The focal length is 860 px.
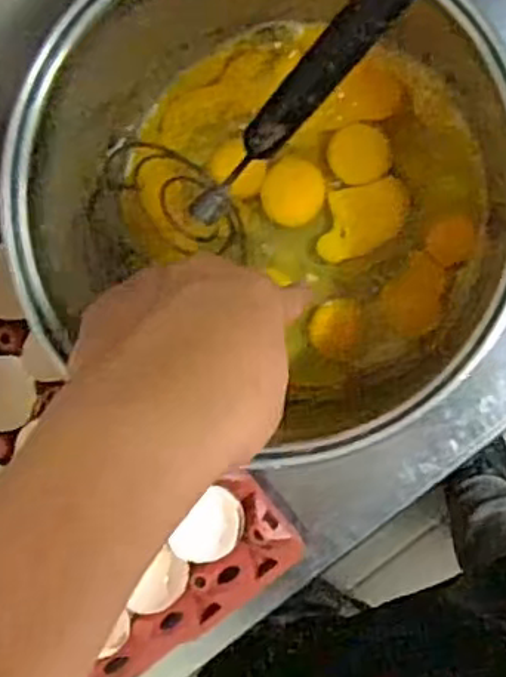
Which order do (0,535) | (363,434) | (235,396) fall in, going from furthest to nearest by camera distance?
(363,434)
(235,396)
(0,535)

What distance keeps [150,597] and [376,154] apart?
0.963 ft

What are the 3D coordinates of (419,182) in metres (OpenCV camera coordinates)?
(0.097, -0.090, 0.494)

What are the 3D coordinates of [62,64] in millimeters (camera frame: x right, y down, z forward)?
(-88, -128, 405)

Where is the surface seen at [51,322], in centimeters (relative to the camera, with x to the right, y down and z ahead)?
(-9.5, -0.8, 41.3)

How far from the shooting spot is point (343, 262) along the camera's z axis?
50.7 centimetres

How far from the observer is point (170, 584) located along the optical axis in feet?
1.74

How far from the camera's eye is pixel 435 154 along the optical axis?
19.17 inches

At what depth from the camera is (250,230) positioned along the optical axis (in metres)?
0.52

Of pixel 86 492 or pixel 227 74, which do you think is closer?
pixel 86 492

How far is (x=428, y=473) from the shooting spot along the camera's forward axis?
0.53m

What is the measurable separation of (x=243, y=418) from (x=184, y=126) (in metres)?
0.24

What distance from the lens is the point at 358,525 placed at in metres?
0.53

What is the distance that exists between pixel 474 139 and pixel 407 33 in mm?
71

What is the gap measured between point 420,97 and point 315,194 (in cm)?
8.2

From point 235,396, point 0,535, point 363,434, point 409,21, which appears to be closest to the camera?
point 0,535

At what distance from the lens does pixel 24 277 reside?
1.355ft

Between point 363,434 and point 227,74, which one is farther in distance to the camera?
point 227,74

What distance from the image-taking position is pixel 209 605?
0.55 m

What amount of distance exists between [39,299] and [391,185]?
0.21 metres

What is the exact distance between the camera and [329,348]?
0.51 meters

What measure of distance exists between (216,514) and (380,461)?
0.11m

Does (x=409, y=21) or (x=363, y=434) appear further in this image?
(x=409, y=21)
